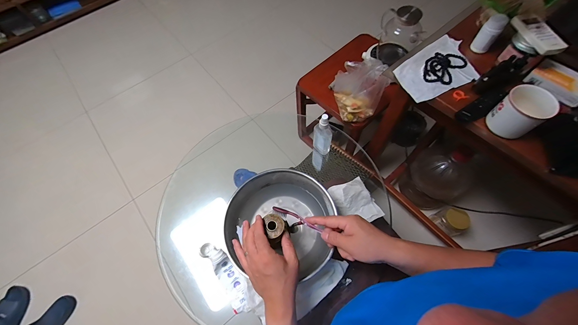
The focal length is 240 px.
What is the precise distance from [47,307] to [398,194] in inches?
67.35

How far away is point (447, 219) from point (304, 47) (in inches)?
69.23

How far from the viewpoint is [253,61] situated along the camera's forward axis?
2.095m

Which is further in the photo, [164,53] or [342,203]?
[164,53]

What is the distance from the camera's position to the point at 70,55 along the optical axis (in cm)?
183.4

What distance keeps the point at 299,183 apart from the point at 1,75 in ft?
8.208

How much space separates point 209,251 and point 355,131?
2.232ft

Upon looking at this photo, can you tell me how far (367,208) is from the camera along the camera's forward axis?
1.953 feet

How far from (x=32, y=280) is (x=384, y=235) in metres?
1.611

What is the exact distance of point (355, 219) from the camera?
16.75 inches

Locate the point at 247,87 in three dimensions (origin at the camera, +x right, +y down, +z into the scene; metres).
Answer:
(-0.301, -0.548, 1.775)

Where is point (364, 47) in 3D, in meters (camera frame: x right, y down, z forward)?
(0.315, -0.481, 1.018)

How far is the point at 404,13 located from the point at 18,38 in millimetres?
2721

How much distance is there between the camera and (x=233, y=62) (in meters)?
2.022

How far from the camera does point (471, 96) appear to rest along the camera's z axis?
62.2 centimetres

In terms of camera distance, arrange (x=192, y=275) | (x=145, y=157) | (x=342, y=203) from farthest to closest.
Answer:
(x=145, y=157), (x=192, y=275), (x=342, y=203)

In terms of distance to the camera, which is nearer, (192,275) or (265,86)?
(192,275)

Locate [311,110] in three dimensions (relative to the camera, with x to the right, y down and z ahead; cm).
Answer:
(11.0, -25.6, 118.2)

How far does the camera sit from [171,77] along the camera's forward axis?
6.217 ft

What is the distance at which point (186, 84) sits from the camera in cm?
187.2

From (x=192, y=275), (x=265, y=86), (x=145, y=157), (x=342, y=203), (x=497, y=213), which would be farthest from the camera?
(x=265, y=86)

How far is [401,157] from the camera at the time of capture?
1296mm
